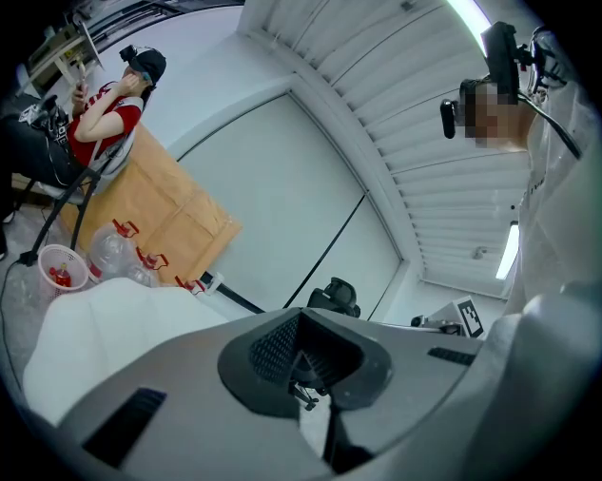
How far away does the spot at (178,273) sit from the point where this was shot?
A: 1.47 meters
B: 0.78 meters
B
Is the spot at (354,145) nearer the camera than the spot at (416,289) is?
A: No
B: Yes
B
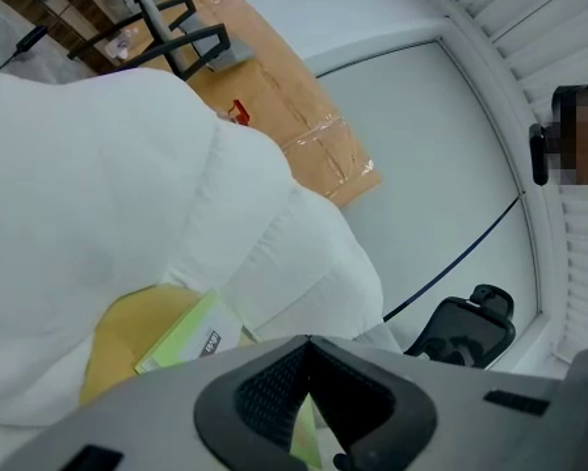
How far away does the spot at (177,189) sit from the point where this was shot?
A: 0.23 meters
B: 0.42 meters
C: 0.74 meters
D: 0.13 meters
A
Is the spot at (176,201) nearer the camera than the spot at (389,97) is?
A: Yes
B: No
A
